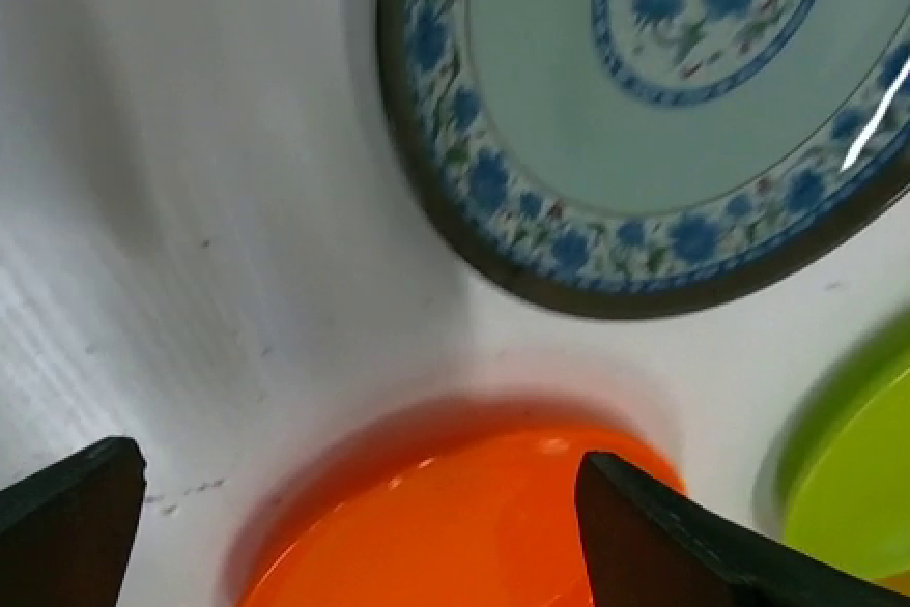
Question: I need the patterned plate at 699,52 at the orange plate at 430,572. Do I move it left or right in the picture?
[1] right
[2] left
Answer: [2]

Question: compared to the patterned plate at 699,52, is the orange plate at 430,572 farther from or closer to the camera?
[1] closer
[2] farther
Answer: [2]

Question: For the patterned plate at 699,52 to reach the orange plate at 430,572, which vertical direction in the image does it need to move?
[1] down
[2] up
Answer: [1]

